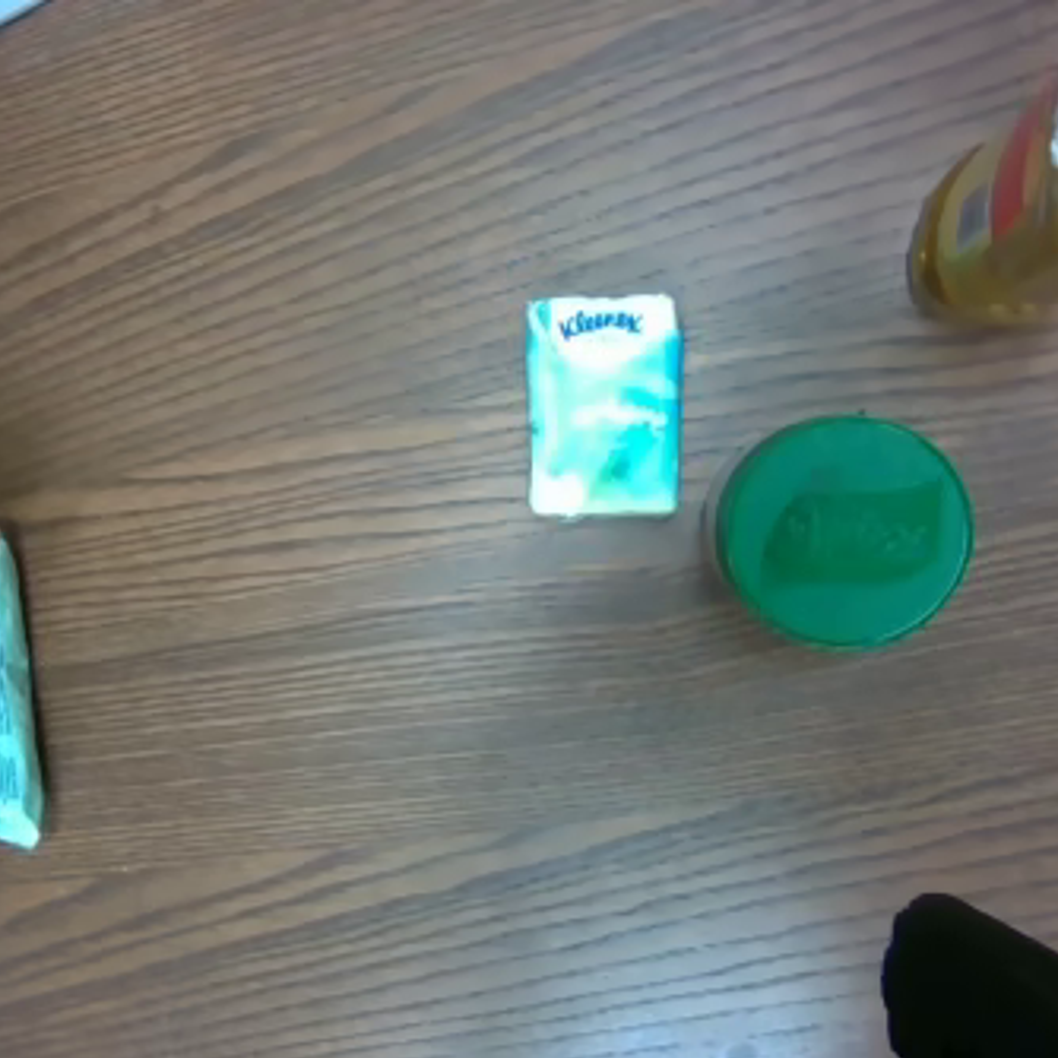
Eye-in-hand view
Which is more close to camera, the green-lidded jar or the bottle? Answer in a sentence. Of the green-lidded jar and the bottle, the shallower in depth is the bottle.
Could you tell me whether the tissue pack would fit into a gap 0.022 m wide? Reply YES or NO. NO
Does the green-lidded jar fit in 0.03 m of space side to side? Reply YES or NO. NO
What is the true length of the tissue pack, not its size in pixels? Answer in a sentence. The maximum extent of the tissue pack is roughly 0.074 m.
